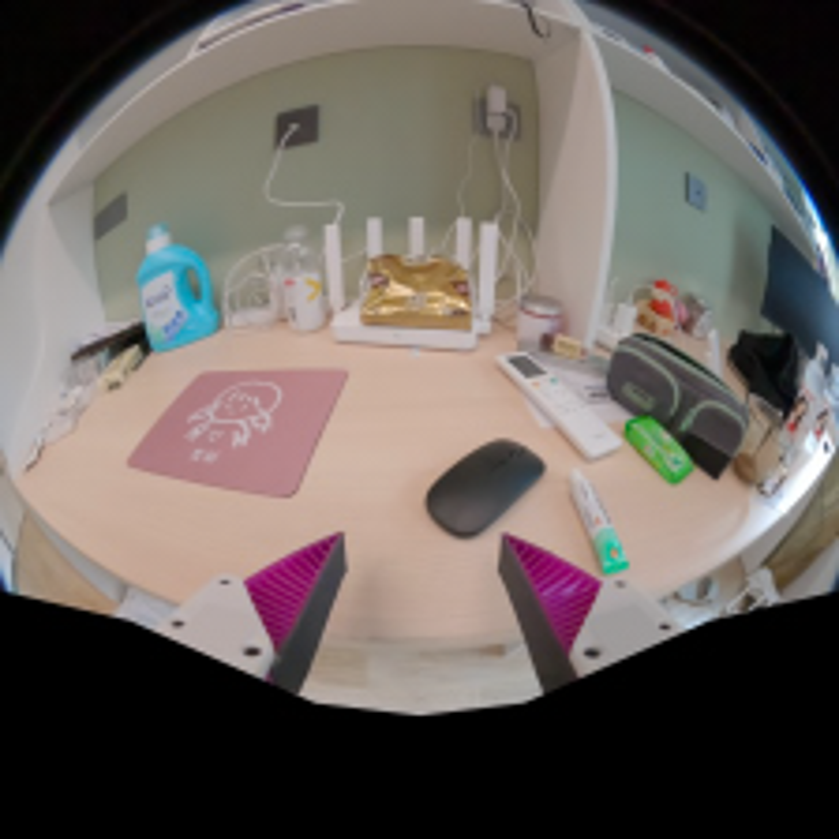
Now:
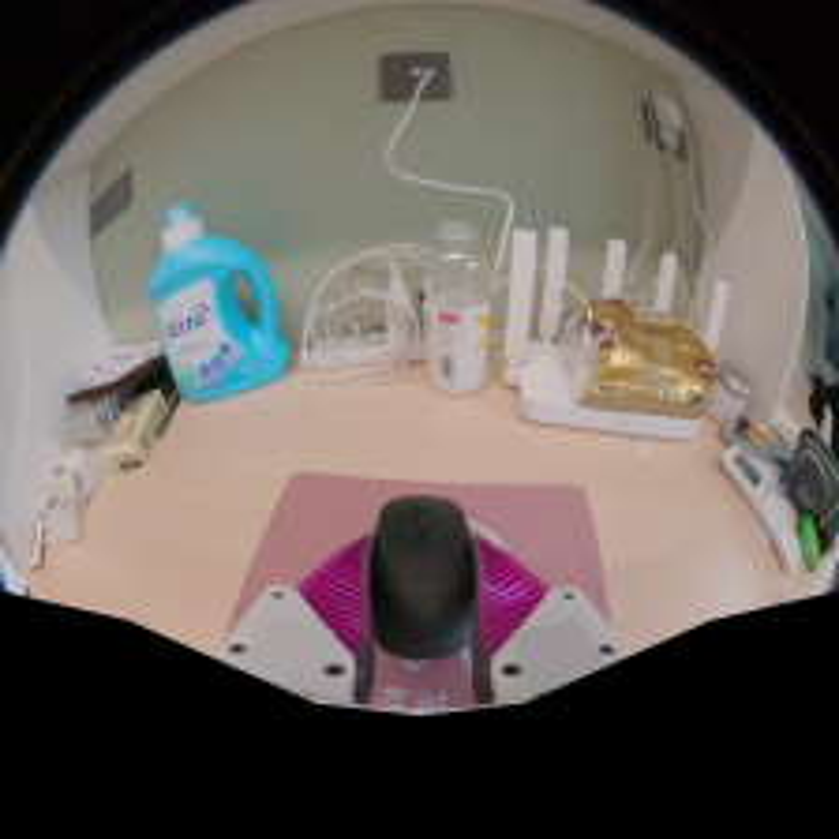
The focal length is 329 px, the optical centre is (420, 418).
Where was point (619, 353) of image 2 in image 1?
[390, 289]
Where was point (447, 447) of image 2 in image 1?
[282, 357]
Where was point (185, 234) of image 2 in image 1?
[159, 243]
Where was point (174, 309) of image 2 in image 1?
[150, 289]
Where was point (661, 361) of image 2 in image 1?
[425, 290]
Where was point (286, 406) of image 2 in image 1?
[209, 347]
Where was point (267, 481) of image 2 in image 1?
[186, 379]
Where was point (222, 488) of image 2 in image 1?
[163, 385]
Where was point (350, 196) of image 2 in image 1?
[256, 215]
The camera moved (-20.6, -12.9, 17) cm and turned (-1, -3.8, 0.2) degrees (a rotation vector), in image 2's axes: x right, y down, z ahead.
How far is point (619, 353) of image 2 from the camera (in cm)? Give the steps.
Same point in image 1: (390, 289)
Lens distortion: too large to triangulate
Estimated depth: about 26.8 cm
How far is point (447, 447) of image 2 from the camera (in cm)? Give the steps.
Same point in image 1: (282, 357)
Lens distortion: too large to triangulate
Estimated depth: about 30.7 cm
